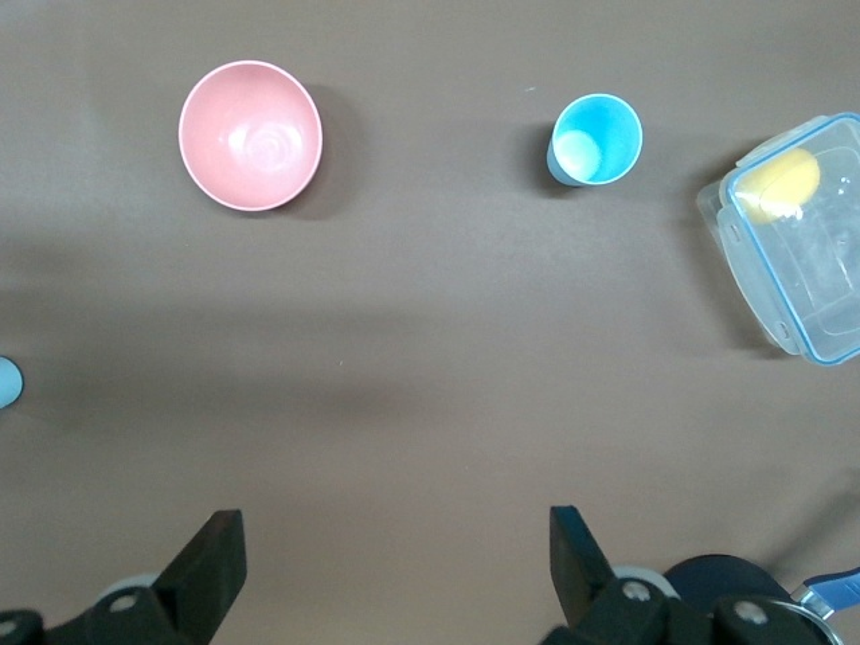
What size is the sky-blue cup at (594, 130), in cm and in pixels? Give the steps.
Actual span ≈ 8.6 cm
Edge pixels: (594, 94), (594, 184)
Span in the image = 184 - 94 = 90 px
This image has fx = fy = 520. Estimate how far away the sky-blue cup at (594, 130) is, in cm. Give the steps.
Distance = focal length * actual span / span in the image = 520 * 8.6 / 90 = 49.7 cm
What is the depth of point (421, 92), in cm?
51.9
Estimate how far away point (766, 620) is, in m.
0.091
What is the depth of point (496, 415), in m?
0.562
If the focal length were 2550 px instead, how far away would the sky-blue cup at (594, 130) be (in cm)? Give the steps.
Distance = focal length * actual span / span in the image = 2550 * 8.6 / 90 = 243.7 cm
